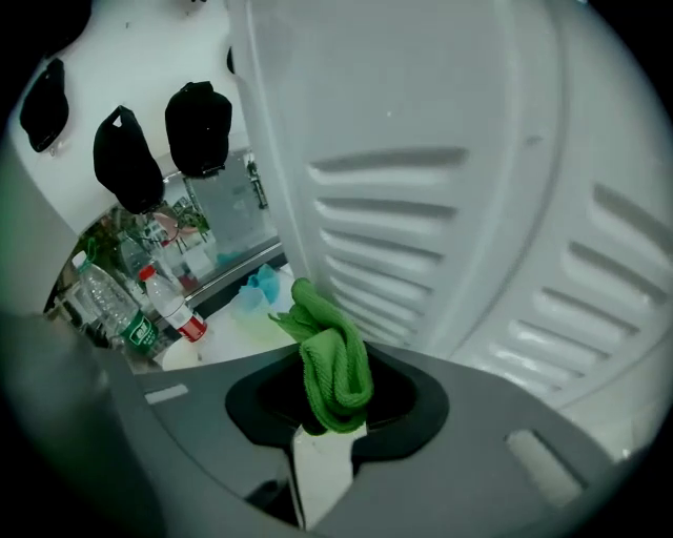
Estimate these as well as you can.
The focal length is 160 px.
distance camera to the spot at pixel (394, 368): 6.6 centimetres
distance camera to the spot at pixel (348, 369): 8.1 centimetres
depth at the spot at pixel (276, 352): 8.0 centimetres
